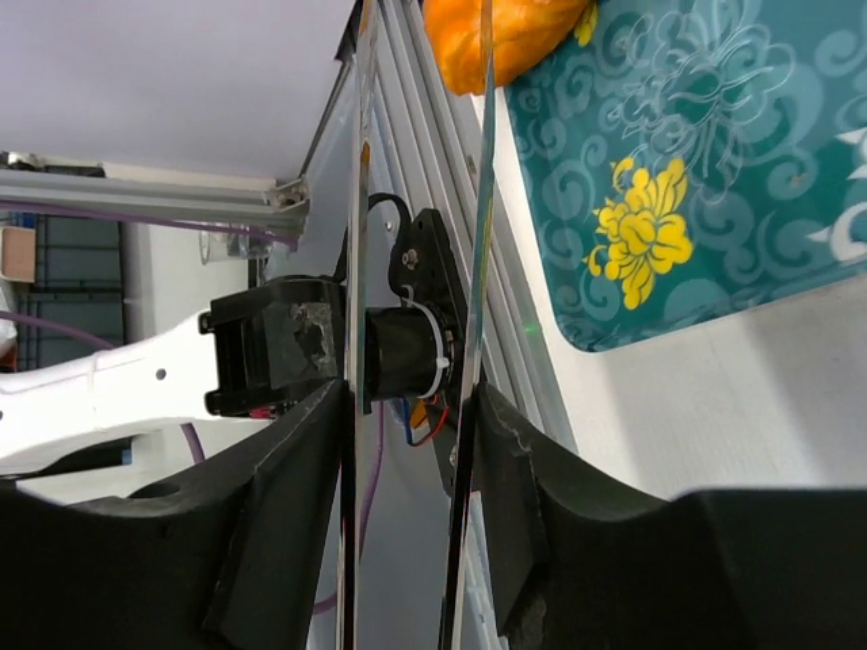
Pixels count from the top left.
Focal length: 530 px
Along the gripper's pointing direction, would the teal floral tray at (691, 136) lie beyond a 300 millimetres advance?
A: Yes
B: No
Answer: B
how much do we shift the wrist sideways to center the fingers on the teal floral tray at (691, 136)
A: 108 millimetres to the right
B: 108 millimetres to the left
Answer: A
